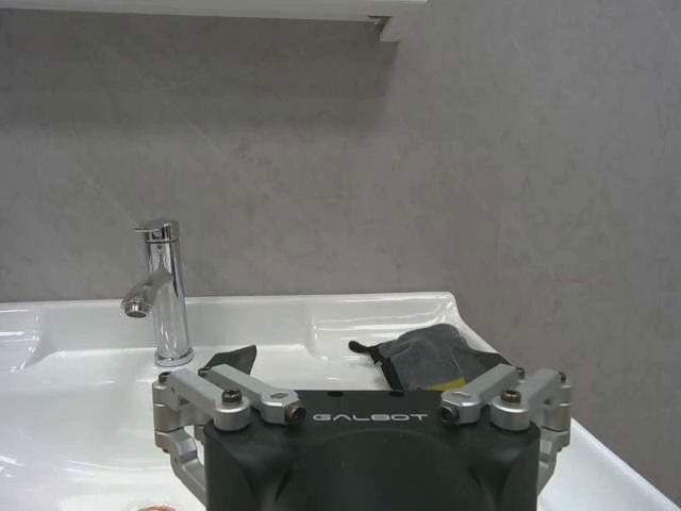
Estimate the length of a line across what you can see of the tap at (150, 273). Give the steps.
Real span ~ 18.8 cm
Edge pixels: (145, 223), (161, 365)
Span in pixels = sqrt((161 - 145)**2 + (365 - 223)**2) = 143 px
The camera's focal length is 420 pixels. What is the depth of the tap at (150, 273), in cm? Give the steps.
Distance = focal length * real span / span in pixels = 420 * 18.8 / 143 = 55.2 cm
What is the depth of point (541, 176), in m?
0.63
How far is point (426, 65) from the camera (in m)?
0.59
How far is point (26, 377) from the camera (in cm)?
51.6
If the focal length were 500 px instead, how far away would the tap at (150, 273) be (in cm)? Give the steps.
Distance = focal length * real span / span in pixels = 500 * 18.8 / 143 = 65.7 cm
